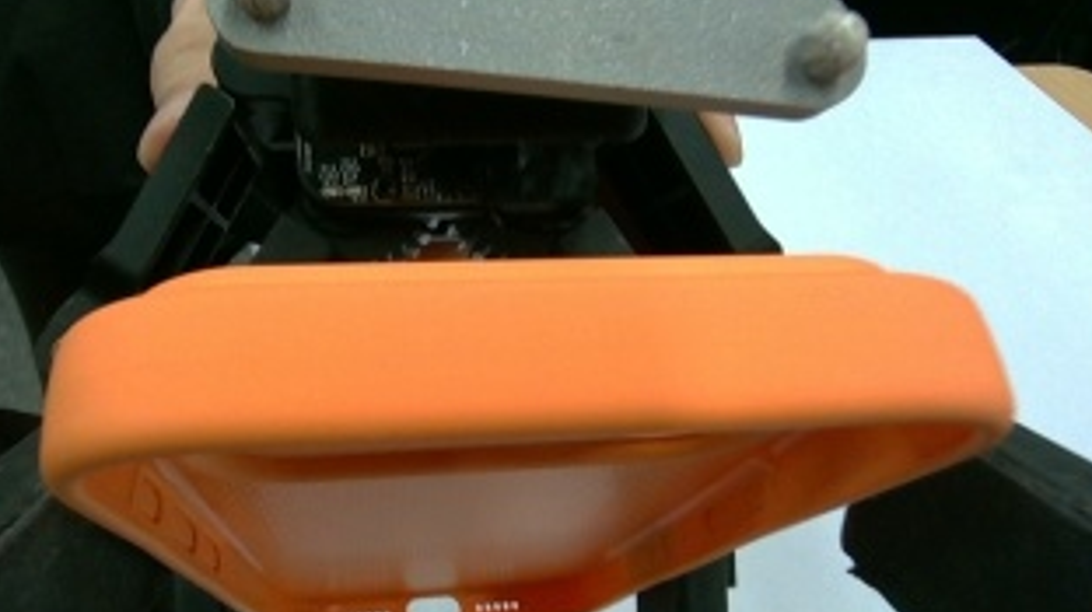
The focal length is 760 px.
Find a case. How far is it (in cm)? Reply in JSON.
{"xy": [526, 372], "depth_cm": 5.1}
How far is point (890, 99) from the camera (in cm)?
48.1
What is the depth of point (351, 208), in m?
0.121
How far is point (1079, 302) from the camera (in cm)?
35.6
